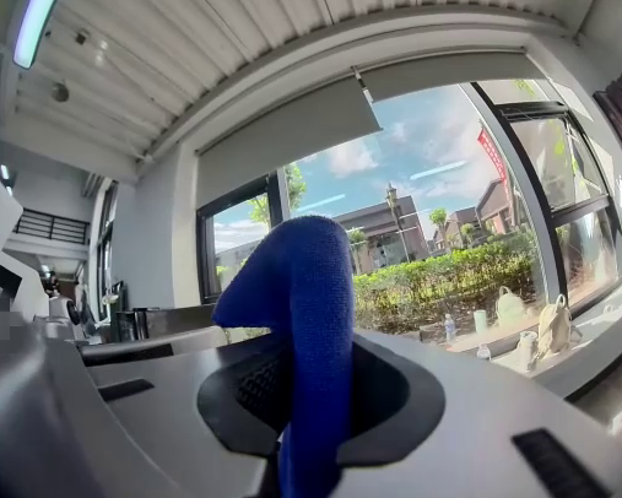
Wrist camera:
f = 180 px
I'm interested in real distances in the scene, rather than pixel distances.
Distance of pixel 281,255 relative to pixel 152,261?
Pixel 281,255 lies at a distance from pixel 152,261 of about 207.9 cm.
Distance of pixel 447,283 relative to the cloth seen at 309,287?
Pixel 447,283 lies at a distance from the cloth seen at 309,287 of about 121.6 cm.
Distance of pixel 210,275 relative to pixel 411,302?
Pixel 210,275 lies at a distance from pixel 411,302 of about 162.3 cm.
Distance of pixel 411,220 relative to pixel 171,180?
Pixel 411,220 lies at a distance from pixel 171,180 of about 208.7 cm.
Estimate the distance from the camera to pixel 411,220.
By my estimate, pixel 411,220 is 102.0 cm from the camera.
